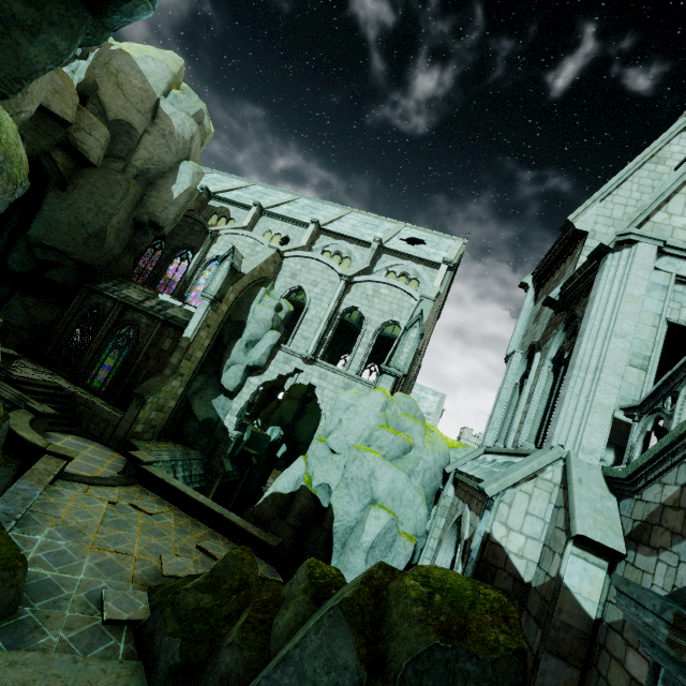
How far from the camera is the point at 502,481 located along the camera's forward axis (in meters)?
7.12

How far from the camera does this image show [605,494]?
20.7 feet

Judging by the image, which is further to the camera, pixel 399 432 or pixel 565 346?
pixel 399 432

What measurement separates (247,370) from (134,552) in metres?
13.6

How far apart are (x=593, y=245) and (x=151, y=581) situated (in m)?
17.3

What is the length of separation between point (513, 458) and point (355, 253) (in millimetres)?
22478

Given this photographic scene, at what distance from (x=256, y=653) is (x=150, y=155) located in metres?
27.6

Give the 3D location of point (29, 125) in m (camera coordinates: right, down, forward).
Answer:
(-16.65, -11.53, 18.22)

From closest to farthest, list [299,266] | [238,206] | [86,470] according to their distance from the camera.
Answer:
[86,470]
[299,266]
[238,206]

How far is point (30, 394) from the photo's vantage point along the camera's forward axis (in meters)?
17.2

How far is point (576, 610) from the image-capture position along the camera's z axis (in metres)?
5.64

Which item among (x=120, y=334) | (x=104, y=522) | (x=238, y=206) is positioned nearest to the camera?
(x=104, y=522)

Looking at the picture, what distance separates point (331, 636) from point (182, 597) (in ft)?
14.8

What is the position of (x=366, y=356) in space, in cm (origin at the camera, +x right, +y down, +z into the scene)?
(153, 89, 2275)

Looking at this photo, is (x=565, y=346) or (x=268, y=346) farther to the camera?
(x=268, y=346)

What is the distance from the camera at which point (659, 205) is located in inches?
333

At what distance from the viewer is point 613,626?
5.24 meters

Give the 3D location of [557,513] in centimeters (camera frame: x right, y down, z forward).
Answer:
(416, 331, 664)

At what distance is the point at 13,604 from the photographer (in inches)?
268

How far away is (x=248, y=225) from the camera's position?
30.8 m

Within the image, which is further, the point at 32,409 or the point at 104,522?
the point at 32,409

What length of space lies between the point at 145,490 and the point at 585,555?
1597 centimetres

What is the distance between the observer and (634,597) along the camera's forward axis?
8.54ft
